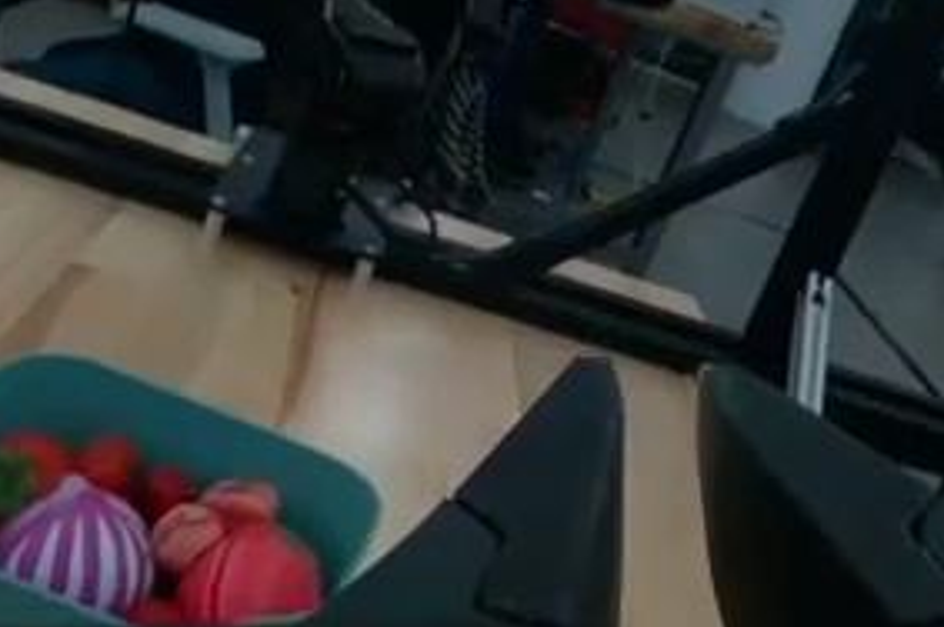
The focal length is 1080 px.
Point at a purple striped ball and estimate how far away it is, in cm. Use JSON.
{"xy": [68, 545], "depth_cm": 36.3}
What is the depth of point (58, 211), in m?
0.691
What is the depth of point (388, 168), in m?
0.791
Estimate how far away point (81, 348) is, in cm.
55.5
